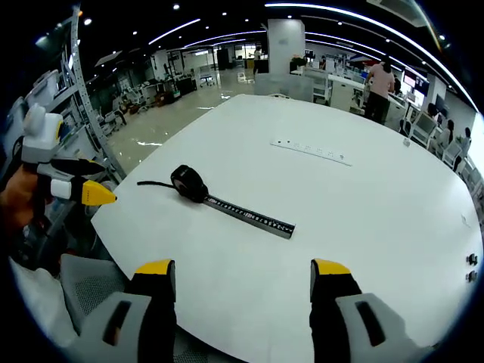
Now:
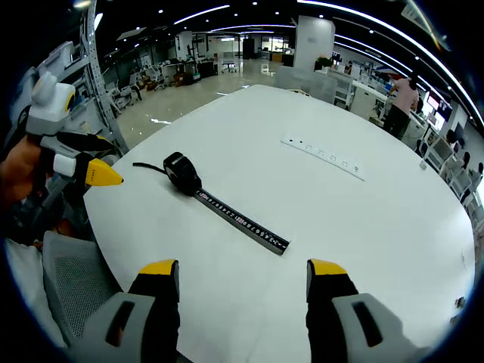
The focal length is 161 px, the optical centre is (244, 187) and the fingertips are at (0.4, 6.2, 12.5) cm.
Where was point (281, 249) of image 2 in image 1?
[289, 233]
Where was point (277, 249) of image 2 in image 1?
[285, 234]
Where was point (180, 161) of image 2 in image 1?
[187, 172]
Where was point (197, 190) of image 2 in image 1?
[205, 197]
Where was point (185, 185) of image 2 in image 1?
[194, 194]
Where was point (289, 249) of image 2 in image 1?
[295, 232]
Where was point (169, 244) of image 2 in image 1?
[180, 250]
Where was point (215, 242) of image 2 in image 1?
[225, 240]
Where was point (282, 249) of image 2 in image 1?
[289, 232]
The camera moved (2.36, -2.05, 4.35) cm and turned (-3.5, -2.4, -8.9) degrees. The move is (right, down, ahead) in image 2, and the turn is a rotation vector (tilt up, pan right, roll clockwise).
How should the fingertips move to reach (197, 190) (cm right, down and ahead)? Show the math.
Match in image 1: (205, 197)
Lens distortion: small
With the camera's turn undone = (205, 197) rotated by (3.5, 2.4, 8.9) degrees = (212, 182)
Disparity in x = 212 - 197 = 15 px
Pixels from centre = 212 - 244 = -32 px
Depth = (focal length × move right - pixels from centre × move ahead) / disparity = (161 × 2.36 - (-32) × 4.35) / 15 = (379.96 - (-139.2)) / 15 = 519.16 / 15 = 34.6 cm
Right of the camera ≈ -10.6 cm
Down from the camera ≈ 0.8 cm
Offset = (right, down, depth) - fingertips = (-10.6, 0.8, 34.6) - (0.4, 6.2, 12.5) = (-11.0, -5.4, 22.1) cm
Between the fingers? no
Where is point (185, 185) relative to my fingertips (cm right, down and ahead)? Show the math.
Match in image 1: (194, 194)
Lens distortion: small
With the camera's turn undone = (194, 194) rotated by (3.5, 2.4, 8.9) degrees = (202, 177)
Disparity in x = 202 - 185 = 17 px
Pixels from centre = 202 - 244 = -42 px
Depth = (focal length × move right - pixels from centre × move ahead) / disparity = (161 × 2.36 - (-42) × 4.35) / 17 = (379.96 - (-182.7)) / 17 = 562.66 / 17 = 33.1 cm
Right of the camera ≈ -12.8 cm
Down from the camera ≈ -0.3 cm
Offset = (right, down, depth) - fingertips = (-12.8, -0.3, 33.1) - (0.4, 6.2, 12.5) = (-13.2, -6.5, 20.6) cm
Between the fingers? no
